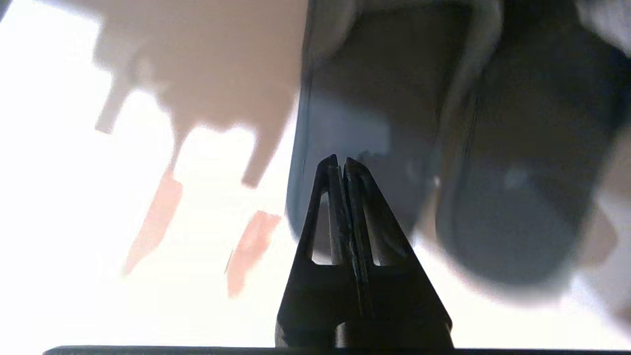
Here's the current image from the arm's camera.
Operator: From this vantage point, how far off is the spot at pixel (538, 106)?
Robot: 18.2 centimeters
Operator: distance from camera to the spot at pixel (367, 77)?
Robot: 17.8 centimeters
Operator: For this image, is the spot at pixel (383, 93) less than 10 centimeters away from the camera? Return a boolean.
Robot: false
Operator: Between the spot at pixel (459, 67) and the spot at pixel (274, 295), which is at greater depth?
Robot: the spot at pixel (274, 295)
Operator: Next, the distance between the spot at pixel (468, 83) and the spot at pixel (538, 106).
Robot: 4.4 centimeters
